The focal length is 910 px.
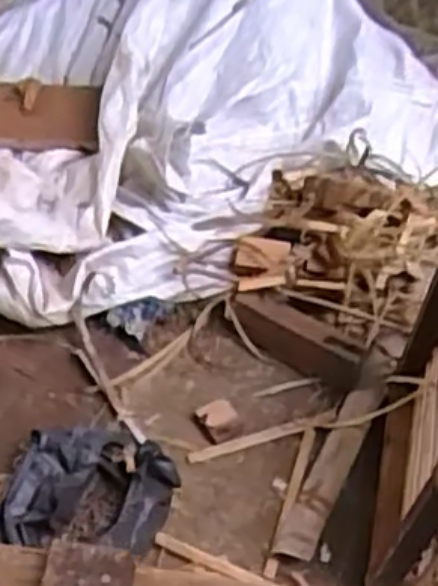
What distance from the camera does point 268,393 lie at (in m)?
1.154

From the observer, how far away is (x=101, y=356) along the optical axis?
3.869ft

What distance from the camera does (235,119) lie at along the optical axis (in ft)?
4.472

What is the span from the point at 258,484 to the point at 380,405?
0.177 meters

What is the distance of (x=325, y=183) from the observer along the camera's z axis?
1265mm

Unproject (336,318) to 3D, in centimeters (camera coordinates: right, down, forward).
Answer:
(15.8, 3.6, 122.0)

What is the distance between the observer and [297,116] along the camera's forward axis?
1.396 metres

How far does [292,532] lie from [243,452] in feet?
0.443

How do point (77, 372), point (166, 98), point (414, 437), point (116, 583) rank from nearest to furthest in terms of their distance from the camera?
point (116, 583) < point (414, 437) < point (77, 372) < point (166, 98)

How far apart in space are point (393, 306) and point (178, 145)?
0.359 metres

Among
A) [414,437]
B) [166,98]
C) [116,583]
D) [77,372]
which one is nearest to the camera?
[116,583]

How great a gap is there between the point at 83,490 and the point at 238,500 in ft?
0.590

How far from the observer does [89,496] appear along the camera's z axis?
3.381 ft

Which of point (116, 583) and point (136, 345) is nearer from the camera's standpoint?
point (116, 583)

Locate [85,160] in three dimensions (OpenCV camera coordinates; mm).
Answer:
(-184, -179, 1307)

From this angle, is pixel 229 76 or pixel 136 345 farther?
pixel 229 76

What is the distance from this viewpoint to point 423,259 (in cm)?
127.8

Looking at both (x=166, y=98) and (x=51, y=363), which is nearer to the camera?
(x=51, y=363)

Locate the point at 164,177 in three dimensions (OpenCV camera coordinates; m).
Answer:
(-0.073, -0.154, 1.284)

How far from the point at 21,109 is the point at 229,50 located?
0.317 meters

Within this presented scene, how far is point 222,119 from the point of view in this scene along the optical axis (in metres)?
1.344

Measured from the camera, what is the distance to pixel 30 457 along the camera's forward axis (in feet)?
3.361

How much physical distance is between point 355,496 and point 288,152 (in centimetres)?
53.5
